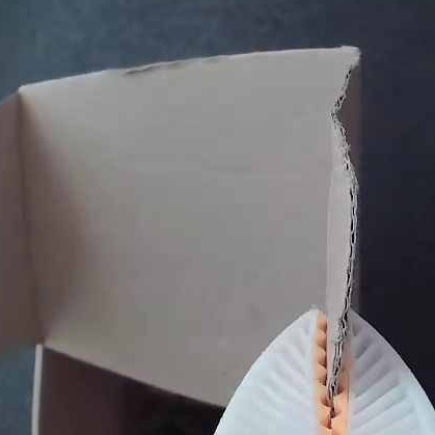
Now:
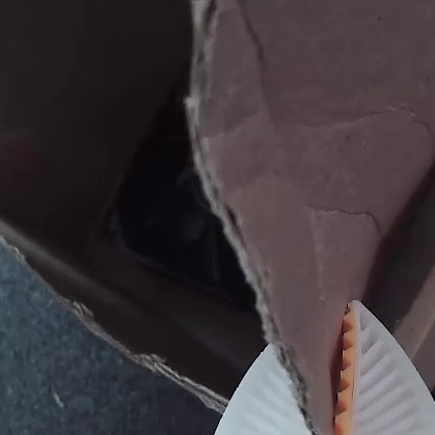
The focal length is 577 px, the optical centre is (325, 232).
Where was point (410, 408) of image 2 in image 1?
moved
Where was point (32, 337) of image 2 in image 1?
out of view
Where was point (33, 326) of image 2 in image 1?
out of view
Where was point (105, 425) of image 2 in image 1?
out of view
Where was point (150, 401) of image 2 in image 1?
out of view
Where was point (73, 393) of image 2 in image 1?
out of view
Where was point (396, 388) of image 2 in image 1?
moved
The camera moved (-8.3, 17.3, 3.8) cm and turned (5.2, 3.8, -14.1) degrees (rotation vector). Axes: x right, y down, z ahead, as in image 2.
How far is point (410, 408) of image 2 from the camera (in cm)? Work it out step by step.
Match in image 1: it moved, so can't triangulate
Estimated depth ≈ 11.2 cm
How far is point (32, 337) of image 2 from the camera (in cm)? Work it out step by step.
Match in image 1: out of view, so can't triangulate
Estimated depth ≈ 23.2 cm
